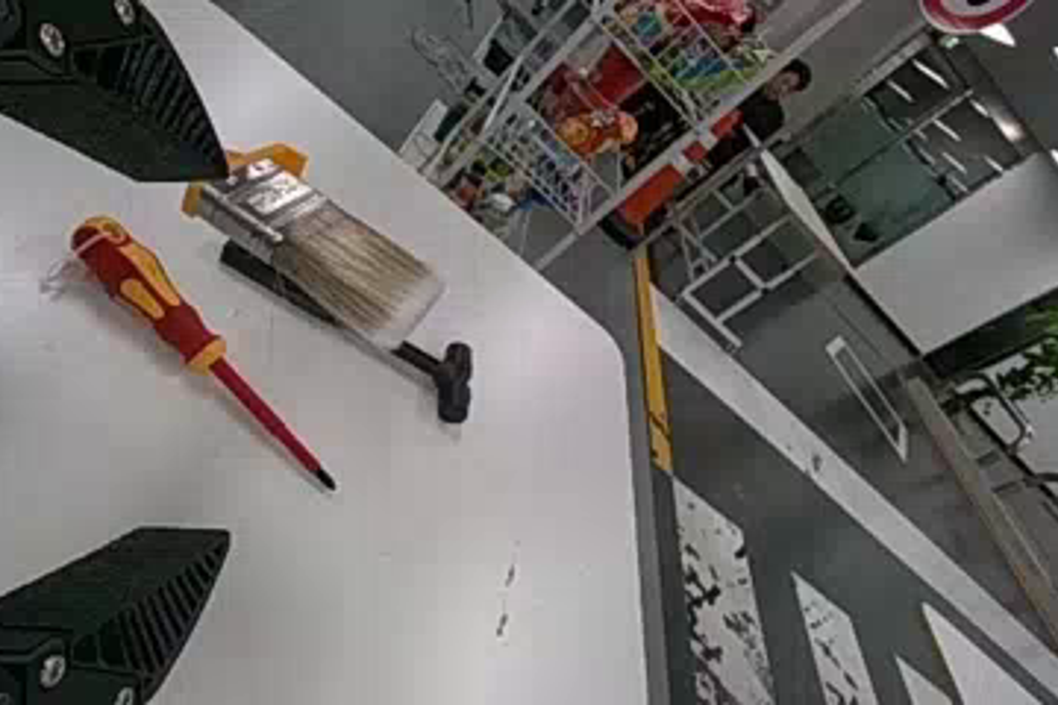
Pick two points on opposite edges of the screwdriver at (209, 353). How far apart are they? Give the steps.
True span: about 18.3 cm
Edge pixels: (82, 226), (321, 465)
Span in the image = sqrt((321 - 82)^2 + (465 - 226)^2) = 338 px
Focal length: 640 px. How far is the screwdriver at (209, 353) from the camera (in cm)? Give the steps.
Depth = focal length * true span / span in the image = 640 * 18.3 / 338 = 34.7 cm
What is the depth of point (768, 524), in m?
2.540
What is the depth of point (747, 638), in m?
1.922
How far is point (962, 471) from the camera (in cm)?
583.3
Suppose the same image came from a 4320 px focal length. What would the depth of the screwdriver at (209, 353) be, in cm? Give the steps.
Depth = focal length * true span / span in the image = 4320 * 18.3 / 338 = 233.9 cm
